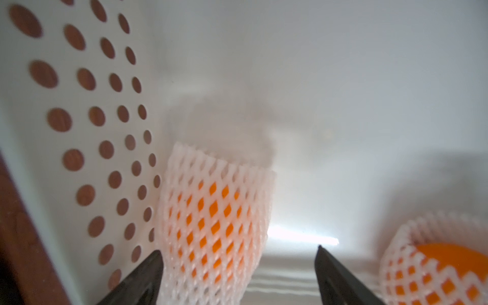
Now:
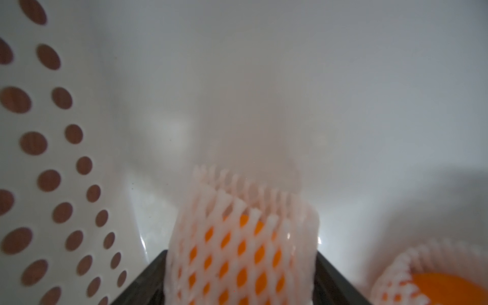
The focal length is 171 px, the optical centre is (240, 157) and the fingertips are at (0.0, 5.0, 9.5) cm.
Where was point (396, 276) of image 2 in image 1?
[398, 243]
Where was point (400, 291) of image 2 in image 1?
[402, 254]
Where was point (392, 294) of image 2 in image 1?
[395, 259]
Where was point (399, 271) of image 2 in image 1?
[400, 238]
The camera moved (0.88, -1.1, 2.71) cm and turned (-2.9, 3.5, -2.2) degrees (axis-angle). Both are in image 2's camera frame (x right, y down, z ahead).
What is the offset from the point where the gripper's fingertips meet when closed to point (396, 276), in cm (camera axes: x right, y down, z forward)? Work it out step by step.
In image 1: (398, 243)
Lens distortion: small
With the camera's turn undone = (398, 243) rotated by (2.9, -3.5, 2.2) degrees = (373, 234)
Shift in y = 234 - 276 = -42 px
Pixels from centre = 234 - 157 = 77 px
Depth = (focal length × move down - pixels from centre × move ahead) / shift = (171 × (-1.1) - 77 × 2.71) / (-42) = (-188.1 - 208.67) / (-42) = -396.77 / (-42) = 9.4 cm
Right of the camera ≈ 8.7 cm
Down from the camera ≈ 6.2 cm
Offset = (right, down, depth) - fingertips = (8.7, 6.2, 9.4) - (0.0, 5.0, 9.5) = (8.7, 1.2, -0.1) cm
If I closed now, would that point be between the fingertips? no
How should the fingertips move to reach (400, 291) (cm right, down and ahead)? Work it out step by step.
In image 1: (402, 254)
Lens distortion: small
With the camera's turn undone = (402, 254) rotated by (2.9, -3.5, 2.2) degrees = (376, 244)
Shift in y = 244 - 291 = -47 px
Pixels from centre = 244 - 157 = 87 px
Depth = (focal length × move down - pixels from centre × move ahead) / shift = (171 × (-1.1) - 87 × 2.71) / (-47) = (-188.1 - 235.77) / (-47) = -423.87 / (-47) = 9.0 cm
Right of the camera ≈ 8.5 cm
Down from the camera ≈ 6.6 cm
Offset = (right, down, depth) - fingertips = (8.5, 6.6, 9.0) - (0.0, 5.0, 9.5) = (8.5, 1.6, -0.5) cm
If I closed now, would that point be between the fingertips? no
